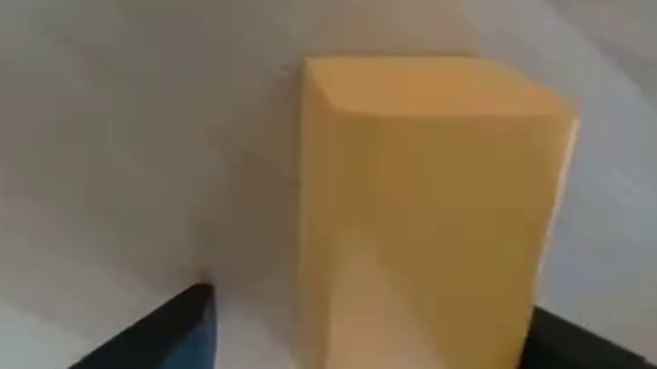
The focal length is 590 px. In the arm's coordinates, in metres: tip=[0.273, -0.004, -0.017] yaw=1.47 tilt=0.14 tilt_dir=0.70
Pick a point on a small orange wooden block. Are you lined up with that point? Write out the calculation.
Small orange wooden block: at (438, 137)
Going straight down, the gripper lands at: (351, 311)
Error right in the picture ≈ 0.004 m
Error up in the picture ≈ 0.042 m
Picture right, in the arm's axes = (cos(yaw), sin(yaw)) = (cos(1.47), sin(1.47)) = (0.101, 0.995)
Picture up, in the arm's axes = (-sin(yaw), cos(yaw)) = (-0.995, 0.101)
Move = error right × picture right + error up × picture up = 0.004 × (0.101, 0.995) + 0.042 × (-0.995, 0.101) = (-0.041, 0.008) m
New position = tip + move = (0.273, -0.004) + (-0.041, 0.008) = (0.232, 0.004) m
Distance to move = √((-0.041)² + 0.008²) = 0.042 m
Lined up (within 0.02 m)? 0.042 ≥ 0.02, so no
